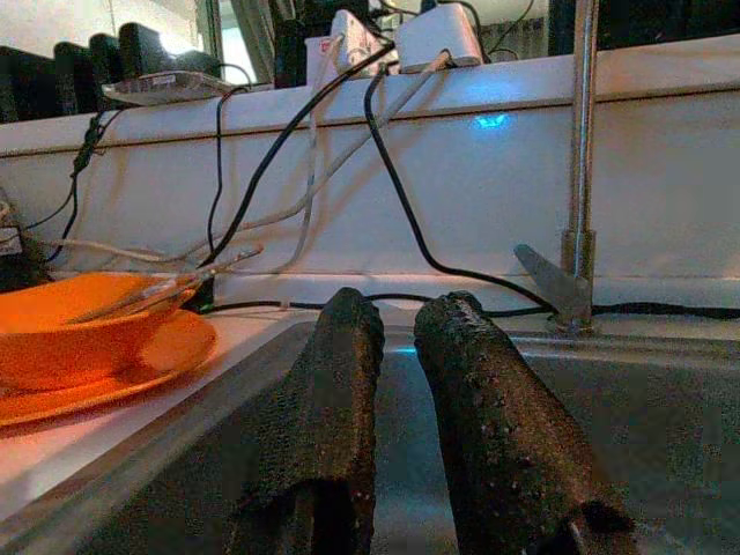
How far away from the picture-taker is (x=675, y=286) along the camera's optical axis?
0.407 meters

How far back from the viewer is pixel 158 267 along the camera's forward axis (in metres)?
0.561

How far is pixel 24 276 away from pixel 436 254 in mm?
529

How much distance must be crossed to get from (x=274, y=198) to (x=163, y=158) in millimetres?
152

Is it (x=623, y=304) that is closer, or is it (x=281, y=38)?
(x=623, y=304)

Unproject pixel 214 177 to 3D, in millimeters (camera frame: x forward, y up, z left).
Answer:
(520, 108, 171)

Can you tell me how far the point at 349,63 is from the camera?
1.494 ft

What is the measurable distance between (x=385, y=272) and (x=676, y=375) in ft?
0.880

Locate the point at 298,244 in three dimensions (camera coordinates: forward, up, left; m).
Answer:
(0.507, 0.032, 0.075)

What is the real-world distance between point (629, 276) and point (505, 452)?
0.423m

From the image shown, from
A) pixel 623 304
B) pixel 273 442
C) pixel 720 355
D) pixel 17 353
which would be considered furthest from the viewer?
pixel 623 304

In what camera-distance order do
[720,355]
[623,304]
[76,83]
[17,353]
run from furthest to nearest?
[76,83]
[623,304]
[720,355]
[17,353]

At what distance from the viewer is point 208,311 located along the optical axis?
1.693ft

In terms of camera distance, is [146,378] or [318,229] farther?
[318,229]

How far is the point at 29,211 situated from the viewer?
0.629 meters

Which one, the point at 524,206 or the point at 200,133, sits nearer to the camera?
the point at 524,206

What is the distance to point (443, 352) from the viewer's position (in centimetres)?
8.3

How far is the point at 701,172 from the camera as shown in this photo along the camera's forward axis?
1.261 ft

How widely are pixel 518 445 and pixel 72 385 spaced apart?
0.364 meters

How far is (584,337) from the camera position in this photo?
37.9 centimetres

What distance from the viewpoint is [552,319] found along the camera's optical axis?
409mm

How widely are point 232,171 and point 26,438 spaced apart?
31.9cm

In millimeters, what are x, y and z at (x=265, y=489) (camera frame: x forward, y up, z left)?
(58, -27, 13)
